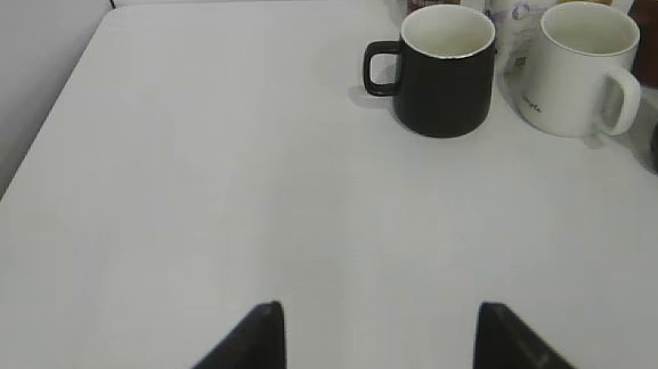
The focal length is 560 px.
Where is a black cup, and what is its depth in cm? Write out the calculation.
Pixel: (441, 70)
Edge pixels: (423, 136), (433, 5)
Size in pixels = √((433 − 423)² + (136 − 5)²) = 131 px
Actual size ≈ 11.7 cm
Depth = focal length × actual size ÷ size in pixels = 560 × 11.7 ÷ 131 = 50.0 cm
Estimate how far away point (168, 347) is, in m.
0.370
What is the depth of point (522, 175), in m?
0.469
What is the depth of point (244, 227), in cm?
43.8
